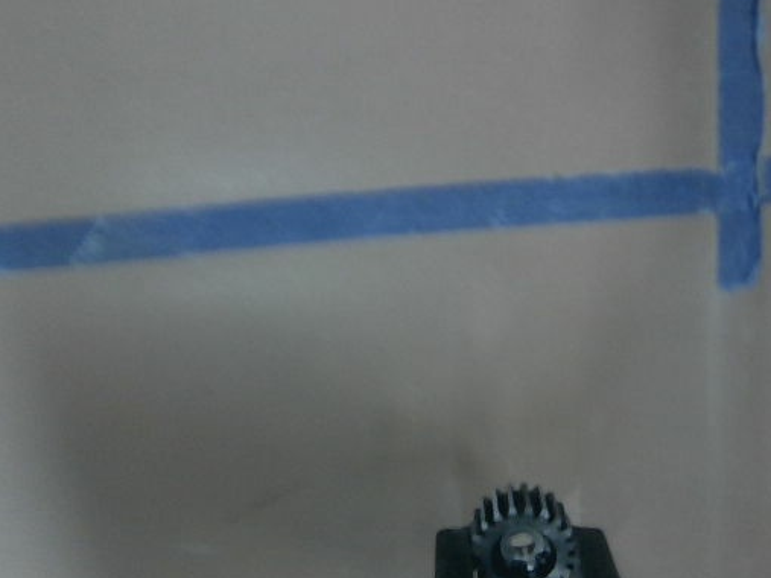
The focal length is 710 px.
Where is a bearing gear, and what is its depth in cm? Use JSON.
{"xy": [523, 543], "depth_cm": 14.8}
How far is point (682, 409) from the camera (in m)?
0.16
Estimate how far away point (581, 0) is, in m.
0.14
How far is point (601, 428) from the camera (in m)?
0.16
